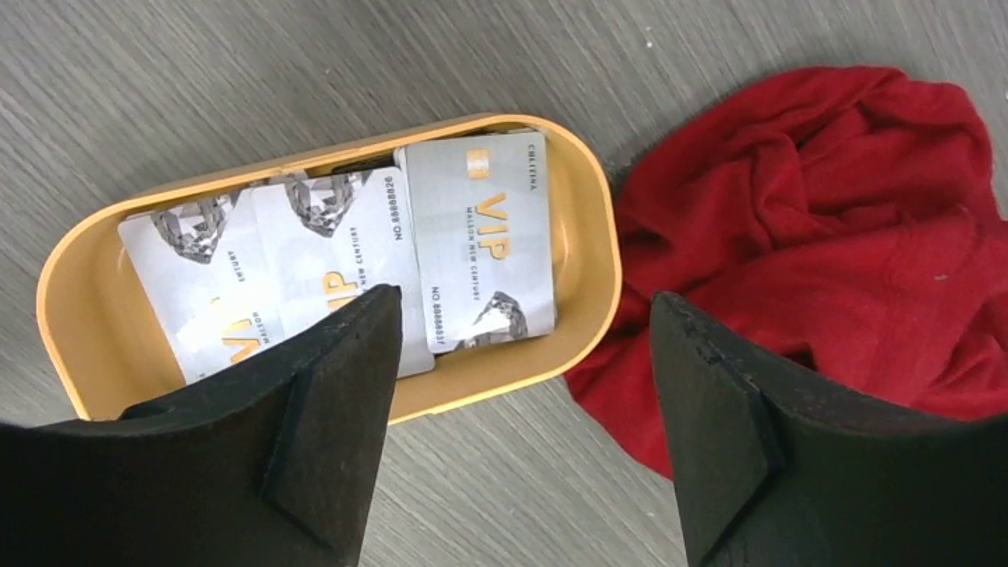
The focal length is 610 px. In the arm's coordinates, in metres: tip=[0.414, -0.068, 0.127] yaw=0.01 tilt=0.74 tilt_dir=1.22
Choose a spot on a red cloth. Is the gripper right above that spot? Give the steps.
Red cloth: at (807, 213)
Where the gripper would land: (452, 237)
Gap right in the image: about 0.128 m
Gap up in the image: about 0.011 m
Image right, in the arm's axes = (cos(yaw), sin(yaw)) = (cos(0.01), sin(0.01)) = (1.000, 0.010)
Image up, in the arm's axes = (-sin(yaw), cos(yaw)) = (-0.010, 1.000)
Move = gap right * image right + gap up * image up = 0.128 * (1.000, 0.010) + 0.011 * (-0.010, 1.000) = (0.128, 0.012) m
Goal = tip + move = (0.414, -0.068) + (0.128, 0.012) = (0.542, -0.056) m
Distance to move = sqrt(0.128^2 + 0.012^2) = 0.129 m
Lined up (within 0.02 m)? 0.129 >= 0.02, so no
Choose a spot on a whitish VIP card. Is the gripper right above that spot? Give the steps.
Whitish VIP card: at (473, 175)
Where the gripper would land: (452, 237)
Gap right in the image: about 0.008 m
Gap up in the image: about 0.025 m
Image right, in the arm's axes = (cos(yaw), sin(yaw)) = (cos(0.01), sin(0.01)) = (1.000, 0.010)
Image up, in the arm's axes = (-sin(yaw), cos(yaw)) = (-0.010, 1.000)
Move = gap right * image right + gap up * image up = 0.008 * (1.000, 0.010) + 0.025 * (-0.010, 1.000) = (0.008, 0.025) m
Goal = tip + move = (0.414, -0.068) + (0.008, 0.025) = (0.422, -0.043) m
Distance to move = sqrt(0.008^2 + 0.025^2) = 0.026 m
Lined up (within 0.02 m)? 0.026 >= 0.02, so no
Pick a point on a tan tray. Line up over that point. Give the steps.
Tan tray: at (98, 325)
Where the gripper would land: (452, 237)
Gap right in the image: about -0.125 m
Gap up in the image: about -0.025 m
Image right, in the arm's axes = (cos(yaw), sin(yaw)) = (cos(0.01), sin(0.01)) = (1.000, 0.010)
Image up, in the arm's axes = (-sin(yaw), cos(yaw)) = (-0.010, 1.000)
Move = gap right * image right + gap up * image up = -0.125 * (1.000, 0.010) + (-0.025) * (-0.010, 1.000) = (-0.125, -0.026) m
Goal = tip + move = (0.414, -0.068) + (-0.125, -0.026) = (0.289, -0.094) m
Distance to move = sqrt((-0.125)^2 + (-0.026)^2) = 0.128 m
Lined up before the move (within 0.02 m)? 0.128 >= 0.02, so no
